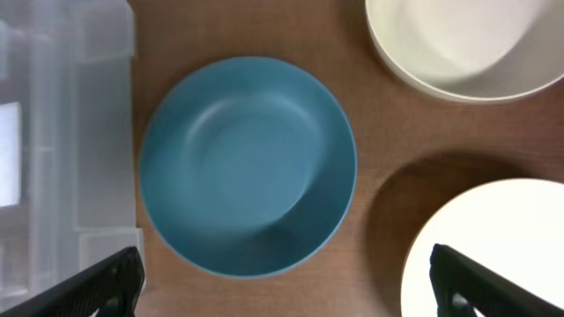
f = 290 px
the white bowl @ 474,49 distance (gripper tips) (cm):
32.9
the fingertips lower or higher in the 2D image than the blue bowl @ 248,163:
lower
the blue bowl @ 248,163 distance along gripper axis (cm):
20.5
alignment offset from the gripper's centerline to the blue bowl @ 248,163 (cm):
left 3.5, down 6.2
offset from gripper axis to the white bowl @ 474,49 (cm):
right 20.6, up 5.1
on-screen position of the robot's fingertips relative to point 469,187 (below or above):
below
